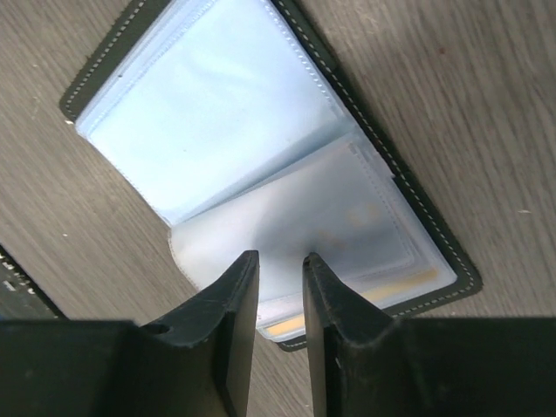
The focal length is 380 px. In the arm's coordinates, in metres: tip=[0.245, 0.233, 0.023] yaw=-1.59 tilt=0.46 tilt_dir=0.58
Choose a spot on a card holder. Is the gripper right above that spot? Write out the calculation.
Card holder: at (332, 117)
Going straight down, the gripper lands at: (281, 254)
Error right in the picture ~ 0.018 m
Error up in the picture ~ 0.056 m
Picture right, in the arm's axes = (cos(yaw), sin(yaw)) = (cos(-1.59), sin(-1.59)) = (-0.019, -1.000)
Picture up, in the arm's axes = (-sin(yaw), cos(yaw)) = (1.000, -0.019)
Move = error right * picture right + error up * picture up = 0.018 * (-0.019, -1.000) + 0.056 * (1.000, -0.019) = (0.056, -0.019) m
New position = tip + move = (0.245, 0.233) + (0.056, -0.019) = (0.301, 0.214) m
Length of the move = sqrt(0.056**2 + (-0.019)**2) = 0.059 m
Lined up (within 0.02 m)? 0.059 >= 0.02, so no
